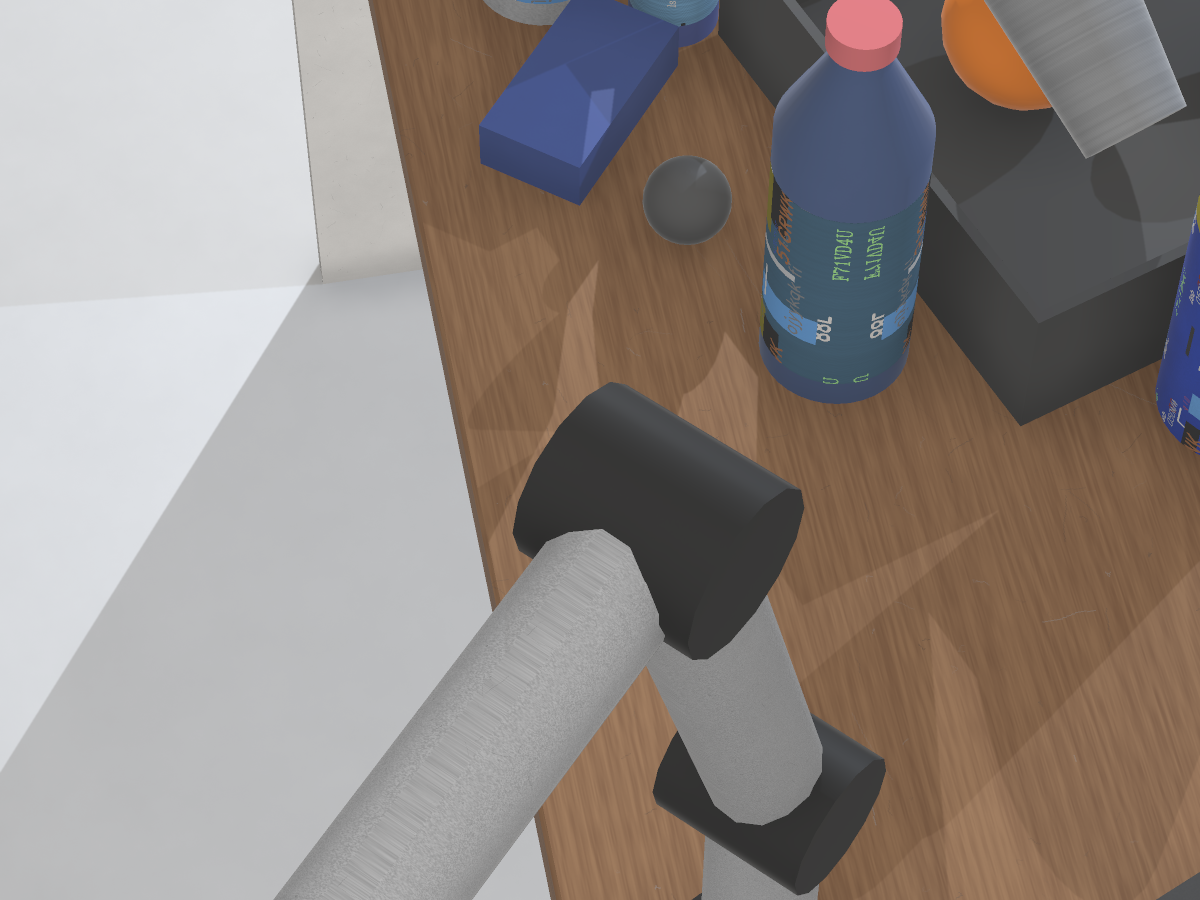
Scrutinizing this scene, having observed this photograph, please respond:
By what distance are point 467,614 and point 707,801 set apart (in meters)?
1.224

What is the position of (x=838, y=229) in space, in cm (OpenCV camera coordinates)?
(9.8, -9.0, 142.7)

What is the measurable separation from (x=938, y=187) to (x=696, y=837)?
30.5cm

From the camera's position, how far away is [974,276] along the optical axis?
1.498m

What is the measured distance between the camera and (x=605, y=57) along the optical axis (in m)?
1.605

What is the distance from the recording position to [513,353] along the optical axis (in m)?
1.542

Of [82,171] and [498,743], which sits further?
[82,171]

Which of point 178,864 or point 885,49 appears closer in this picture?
point 885,49

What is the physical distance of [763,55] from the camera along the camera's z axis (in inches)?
63.36

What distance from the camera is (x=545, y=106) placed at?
1588mm

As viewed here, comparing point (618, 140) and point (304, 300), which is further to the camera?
point (304, 300)

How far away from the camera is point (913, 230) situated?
1447mm

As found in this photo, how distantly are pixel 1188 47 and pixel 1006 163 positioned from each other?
11.5 cm

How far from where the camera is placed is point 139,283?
8.472ft

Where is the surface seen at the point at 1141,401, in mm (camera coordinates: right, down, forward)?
(237, -21, 1528)

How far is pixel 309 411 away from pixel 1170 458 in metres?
1.105

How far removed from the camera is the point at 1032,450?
1.513 m
